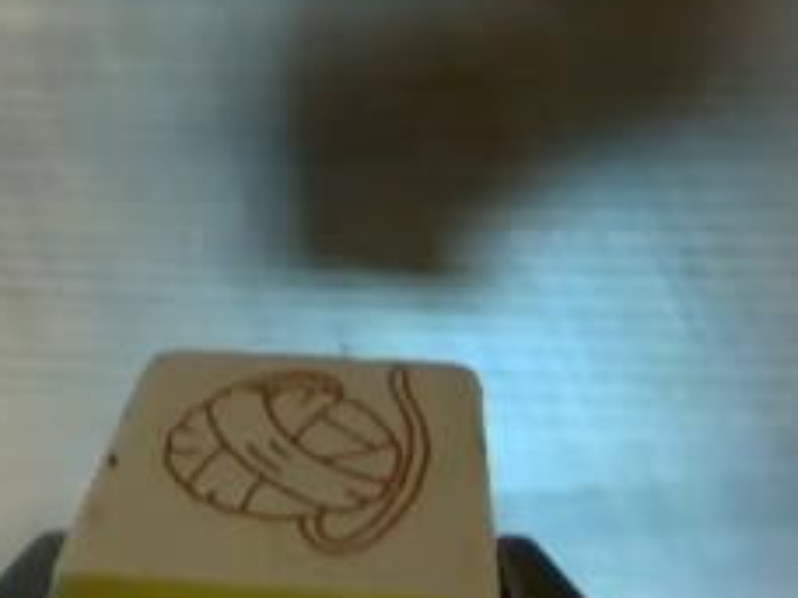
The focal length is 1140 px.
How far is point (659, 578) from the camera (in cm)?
14.1
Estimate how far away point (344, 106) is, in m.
0.123
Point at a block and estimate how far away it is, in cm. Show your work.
Pixel: (274, 575)
Opposite edges: (57, 585), (495, 585)
Size in pixels = 495 - 57 = 438 px
Actual size ≈ 2.9 cm
Distance = focal length × actual size / size in pixels = 1140 × 2.9 / 438 = 7.5 cm
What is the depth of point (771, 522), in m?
0.135
